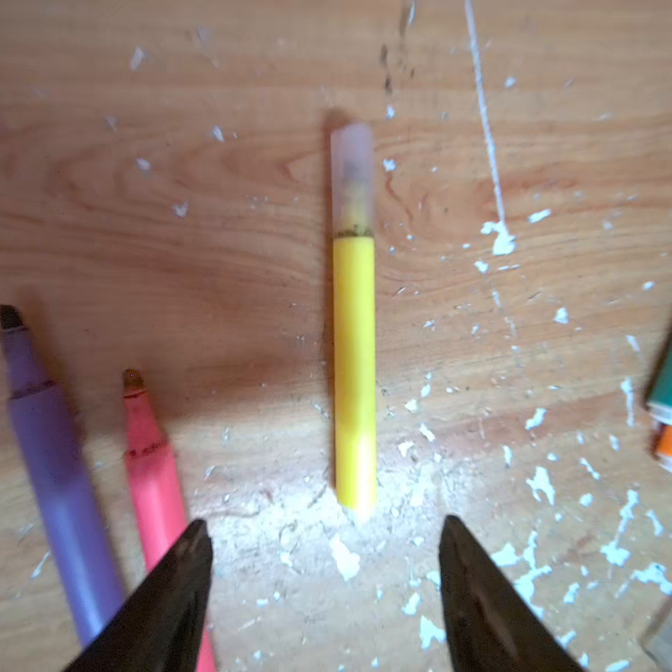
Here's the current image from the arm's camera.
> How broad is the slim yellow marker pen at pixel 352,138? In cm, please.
Looks like 1.5 cm.
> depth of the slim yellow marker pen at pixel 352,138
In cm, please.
I'd say 13.3 cm.
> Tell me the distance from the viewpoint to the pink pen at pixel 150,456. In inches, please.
The camera is 4.9 in from the pink pen at pixel 150,456.
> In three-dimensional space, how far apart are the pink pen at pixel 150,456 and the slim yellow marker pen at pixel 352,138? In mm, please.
About 122 mm apart.
